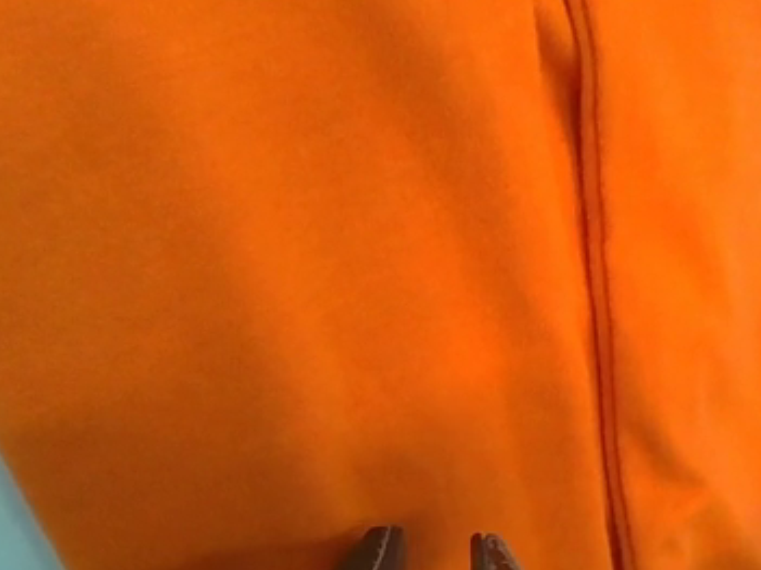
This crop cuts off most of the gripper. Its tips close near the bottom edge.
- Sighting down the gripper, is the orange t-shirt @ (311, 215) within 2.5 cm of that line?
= No.
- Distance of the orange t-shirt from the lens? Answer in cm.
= 12.9
